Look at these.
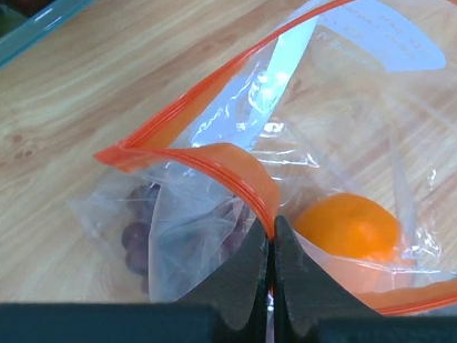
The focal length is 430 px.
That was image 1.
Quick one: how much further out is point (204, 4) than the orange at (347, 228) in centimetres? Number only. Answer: 4.3
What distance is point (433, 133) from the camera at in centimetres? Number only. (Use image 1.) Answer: 35.3
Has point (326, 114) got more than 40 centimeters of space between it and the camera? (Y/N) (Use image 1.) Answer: N
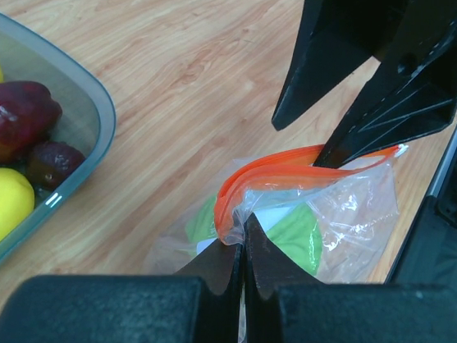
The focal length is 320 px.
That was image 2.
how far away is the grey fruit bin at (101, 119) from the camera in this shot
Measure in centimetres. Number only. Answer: 30.6
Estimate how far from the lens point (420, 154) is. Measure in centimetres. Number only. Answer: 47.1
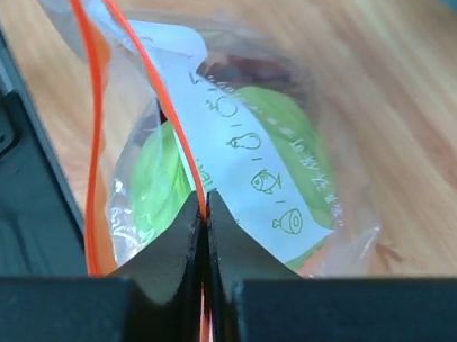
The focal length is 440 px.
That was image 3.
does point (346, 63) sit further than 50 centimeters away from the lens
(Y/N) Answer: N
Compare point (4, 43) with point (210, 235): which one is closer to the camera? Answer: point (210, 235)
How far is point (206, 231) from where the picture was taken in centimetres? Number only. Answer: 11.1
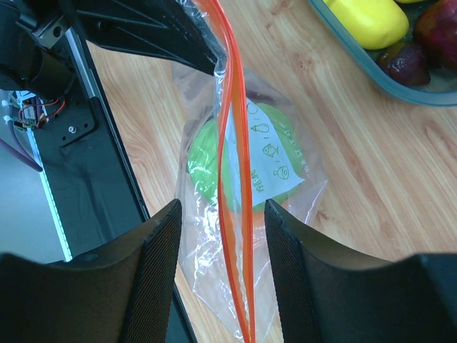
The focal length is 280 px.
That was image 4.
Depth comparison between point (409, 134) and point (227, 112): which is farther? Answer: point (409, 134)
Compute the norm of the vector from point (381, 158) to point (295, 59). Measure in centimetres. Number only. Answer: 16.6
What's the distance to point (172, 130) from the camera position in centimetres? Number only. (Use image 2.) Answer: 40.5
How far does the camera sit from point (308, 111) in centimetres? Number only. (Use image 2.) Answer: 46.7
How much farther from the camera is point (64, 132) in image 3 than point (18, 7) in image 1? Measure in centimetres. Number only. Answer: 12.3
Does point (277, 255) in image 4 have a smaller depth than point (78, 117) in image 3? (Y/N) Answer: Y
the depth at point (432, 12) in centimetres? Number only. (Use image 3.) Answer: 28.8
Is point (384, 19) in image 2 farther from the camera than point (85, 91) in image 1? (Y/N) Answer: N
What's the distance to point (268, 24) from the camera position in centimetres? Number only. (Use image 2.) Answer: 54.1
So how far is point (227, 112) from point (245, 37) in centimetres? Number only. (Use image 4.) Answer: 28.2
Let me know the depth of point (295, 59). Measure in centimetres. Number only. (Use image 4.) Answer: 36.2
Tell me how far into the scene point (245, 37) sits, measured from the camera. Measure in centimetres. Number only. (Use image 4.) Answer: 38.1
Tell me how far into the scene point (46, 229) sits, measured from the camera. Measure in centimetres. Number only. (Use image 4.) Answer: 40.5
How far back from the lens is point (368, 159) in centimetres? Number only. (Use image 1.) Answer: 33.8
